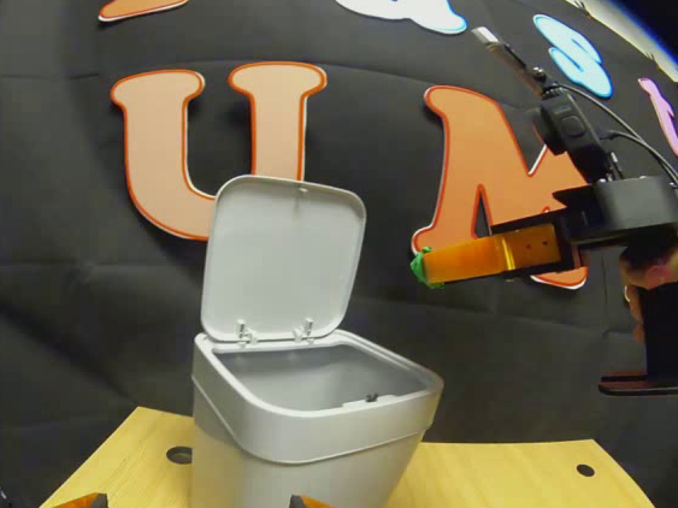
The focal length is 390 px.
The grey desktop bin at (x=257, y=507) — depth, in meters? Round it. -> 0.26 meters.
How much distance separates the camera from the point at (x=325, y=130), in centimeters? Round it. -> 55 centimeters.
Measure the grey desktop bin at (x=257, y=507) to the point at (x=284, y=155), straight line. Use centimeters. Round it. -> 49 centimeters.
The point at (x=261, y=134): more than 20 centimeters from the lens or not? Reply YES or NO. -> YES.
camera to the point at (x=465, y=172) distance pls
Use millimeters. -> 580 millimeters.
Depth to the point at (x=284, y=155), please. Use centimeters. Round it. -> 54 centimeters.
